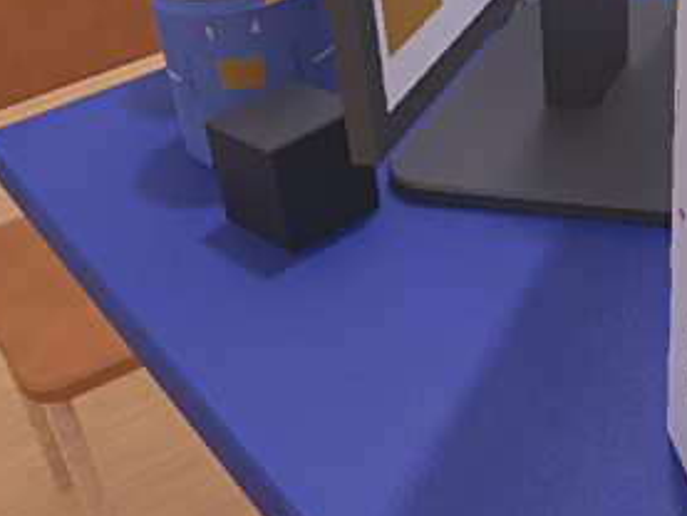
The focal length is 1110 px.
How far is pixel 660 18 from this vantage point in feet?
1.97

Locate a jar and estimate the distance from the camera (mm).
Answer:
[239, 13], 498 mm

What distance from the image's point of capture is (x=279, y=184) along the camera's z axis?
45.7cm

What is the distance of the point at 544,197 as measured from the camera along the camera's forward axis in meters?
0.47

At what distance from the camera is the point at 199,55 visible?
513 millimetres

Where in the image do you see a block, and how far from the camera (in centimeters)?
[288, 167], 45.7 centimeters

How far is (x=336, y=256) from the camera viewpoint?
1.541ft

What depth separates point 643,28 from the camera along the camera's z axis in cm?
59.3
